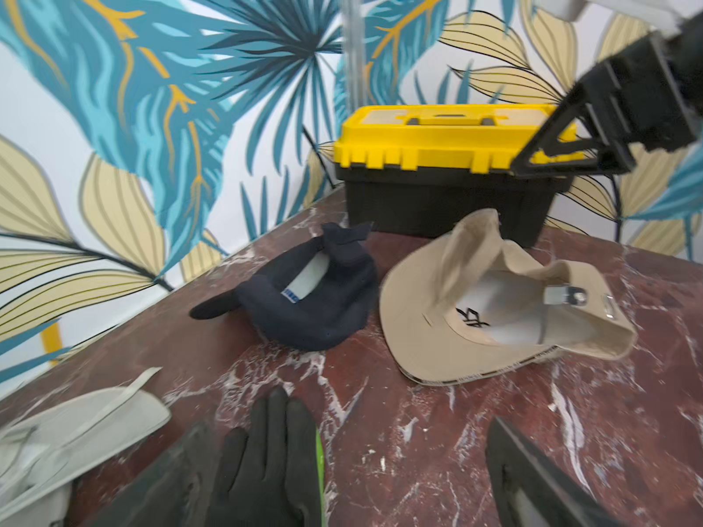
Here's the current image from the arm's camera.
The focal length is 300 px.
Seen from the camera, the point at 499,202 lies at a depth of 460 millimetres.
When the point at 375,42 and the point at 48,454 are compared by camera distance, the farther is the point at 375,42.
In camera coordinates, the point at 535,56 has a depth of 493 millimetres.
Of the point at 533,457 and the point at 660,72, the one with the larger depth is the point at 660,72.
